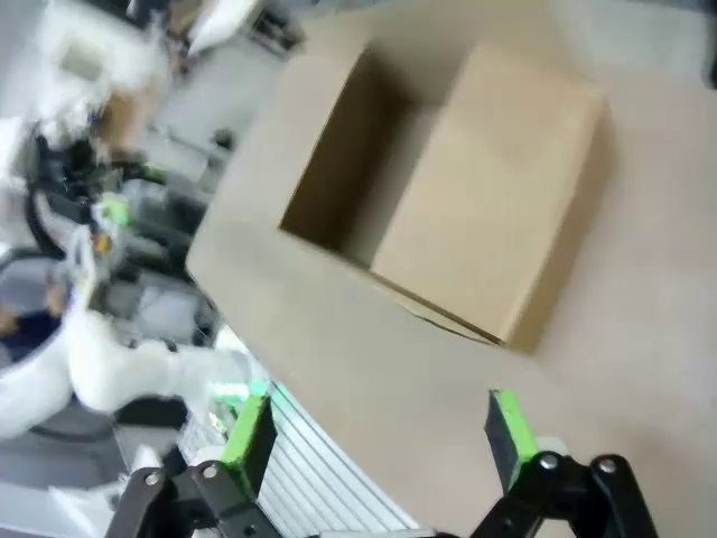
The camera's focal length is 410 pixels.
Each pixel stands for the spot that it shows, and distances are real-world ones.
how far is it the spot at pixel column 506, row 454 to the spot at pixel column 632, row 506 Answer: Approximately 4.4cm.
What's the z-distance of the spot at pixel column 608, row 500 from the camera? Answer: That's 7.0cm.
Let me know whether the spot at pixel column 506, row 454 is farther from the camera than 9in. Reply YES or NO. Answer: NO.
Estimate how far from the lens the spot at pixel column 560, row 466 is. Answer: Roughly 8.7cm.
